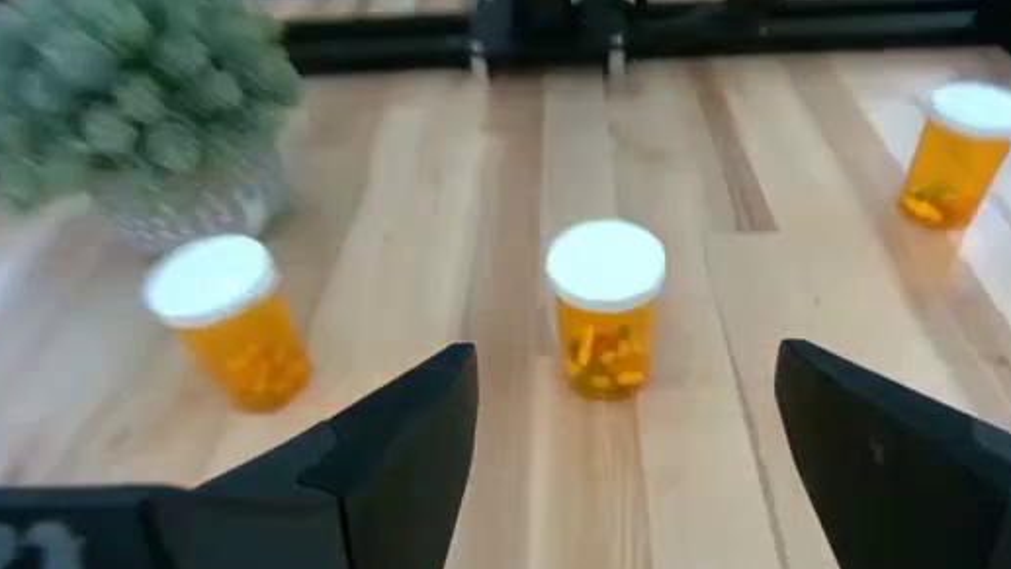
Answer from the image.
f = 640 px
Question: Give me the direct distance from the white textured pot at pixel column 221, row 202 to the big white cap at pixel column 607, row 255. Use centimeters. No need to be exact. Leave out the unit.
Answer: 21

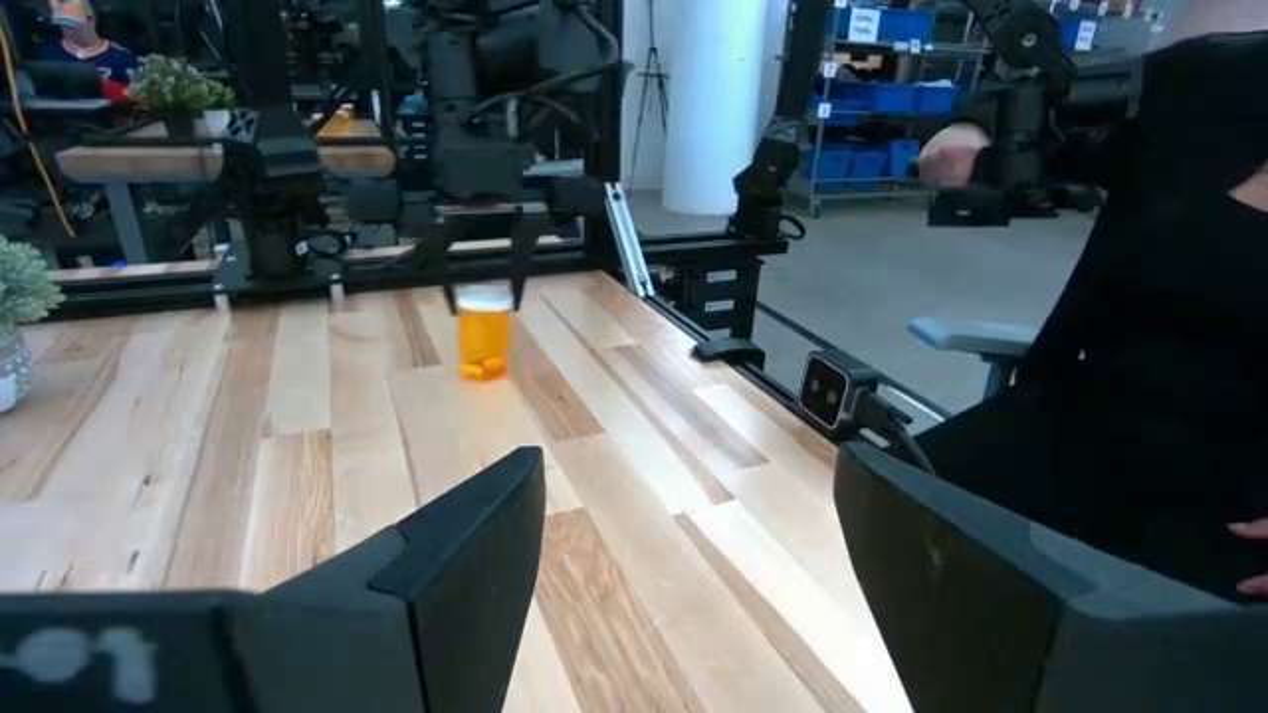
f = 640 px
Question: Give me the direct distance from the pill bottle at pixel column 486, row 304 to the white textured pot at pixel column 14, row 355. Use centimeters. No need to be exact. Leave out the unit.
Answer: 32

